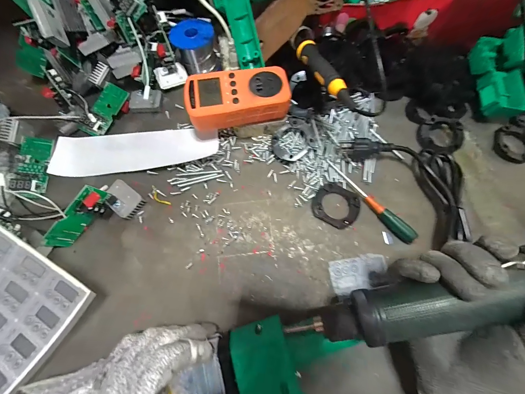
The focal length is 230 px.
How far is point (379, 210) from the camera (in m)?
0.287
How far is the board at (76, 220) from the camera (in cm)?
26.6
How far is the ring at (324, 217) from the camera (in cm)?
29.5
